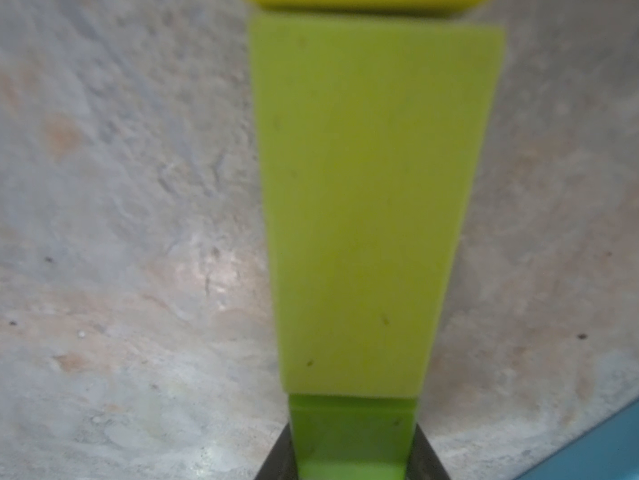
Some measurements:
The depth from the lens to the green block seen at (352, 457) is 7.2 centimeters.
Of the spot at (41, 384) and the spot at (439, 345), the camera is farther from the spot at (41, 384).
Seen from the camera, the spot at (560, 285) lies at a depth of 6.3 centimeters.
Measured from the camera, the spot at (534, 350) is 7.1 centimeters away.
